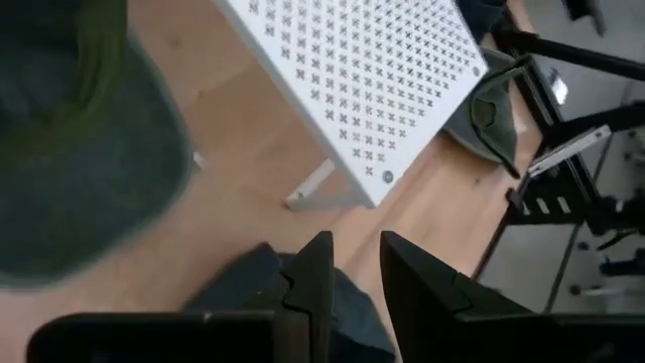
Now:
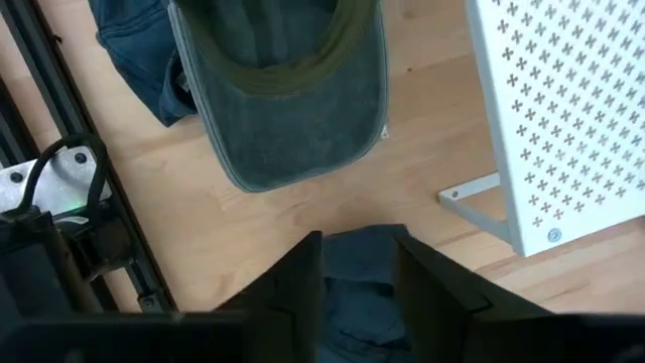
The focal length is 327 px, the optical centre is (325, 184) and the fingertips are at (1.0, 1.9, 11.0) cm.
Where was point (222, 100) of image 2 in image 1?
out of view
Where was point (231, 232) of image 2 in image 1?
out of view
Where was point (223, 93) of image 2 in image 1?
out of view
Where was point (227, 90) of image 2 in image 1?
out of view
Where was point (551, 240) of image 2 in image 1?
[388, 181]
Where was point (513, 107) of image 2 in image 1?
[297, 77]
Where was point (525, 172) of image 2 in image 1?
[337, 131]
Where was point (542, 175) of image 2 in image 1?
[352, 129]
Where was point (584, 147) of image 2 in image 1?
[369, 95]
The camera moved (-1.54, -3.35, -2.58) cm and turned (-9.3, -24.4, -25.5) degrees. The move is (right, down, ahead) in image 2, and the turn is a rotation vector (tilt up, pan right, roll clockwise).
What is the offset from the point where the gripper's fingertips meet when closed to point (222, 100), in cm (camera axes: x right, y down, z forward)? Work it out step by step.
Match in image 1: out of view, so can't triangulate
Depth ~ 21.2 cm
Right of the camera = (x - centre x) * depth / focal length = (222 - 325) * 21.2 / 327 = -6.7 cm
Down from the camera = (y - centre y) * depth / focal length = (100 - 184) * 21.2 / 327 = -5.4 cm
From the fingertips = (right, down, depth) - fingertips = (-6.7, -5.4, 21.2) - (1.0, 1.9, 11.0) = (-7.7, -7.3, 10.2) cm
If I closed now, would that point be between the fingertips? no
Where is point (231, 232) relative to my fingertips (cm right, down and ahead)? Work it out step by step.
Match in image 1: out of view, so can't triangulate
Depth ~ 33.5 cm
Right of the camera = (x - centre x) * depth / focal length = (231 - 325) * 33.5 / 327 = -9.6 cm
Down from the camera = (y - centre y) * depth / focal length = (232 - 184) * 33.5 / 327 = 4.9 cm
From the fingertips = (right, down, depth) - fingertips = (-9.6, 4.9, 33.5) - (1.0, 1.9, 11.0) = (-10.6, 3.0, 22.5) cm
If I closed now, would that point be between the fingertips? no
